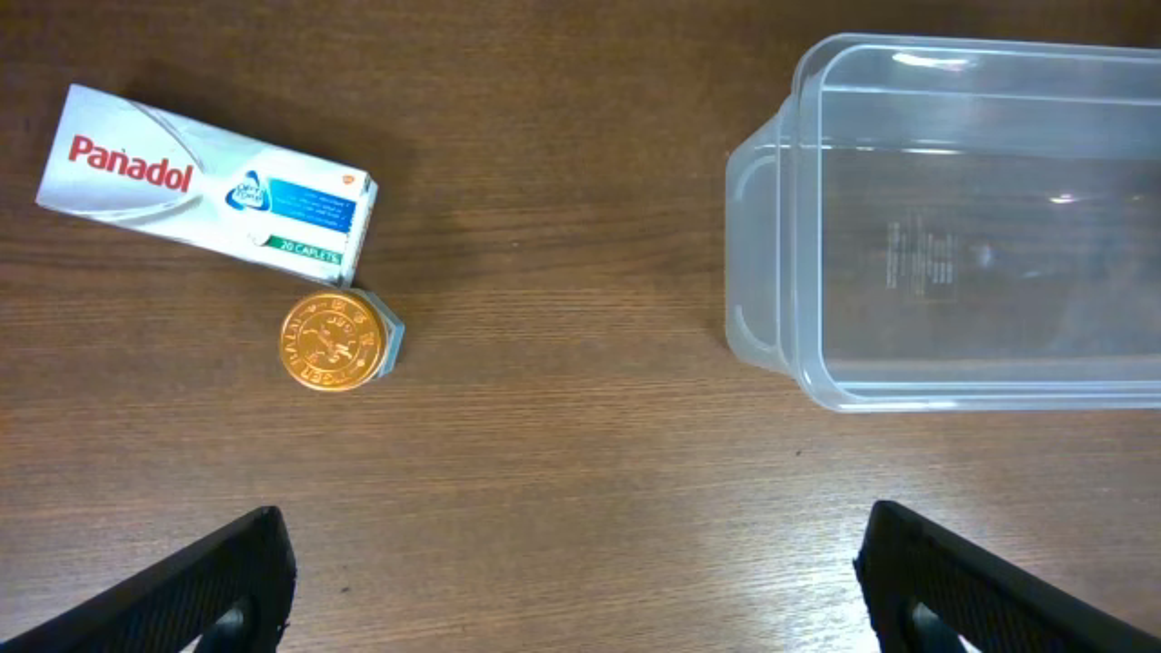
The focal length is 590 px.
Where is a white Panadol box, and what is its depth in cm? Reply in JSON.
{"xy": [151, 173], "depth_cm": 23.8}
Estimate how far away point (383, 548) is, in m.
0.28
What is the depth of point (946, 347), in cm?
31.9
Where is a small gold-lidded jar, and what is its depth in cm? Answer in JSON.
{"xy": [340, 338], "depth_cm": 22.5}
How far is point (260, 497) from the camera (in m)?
0.27
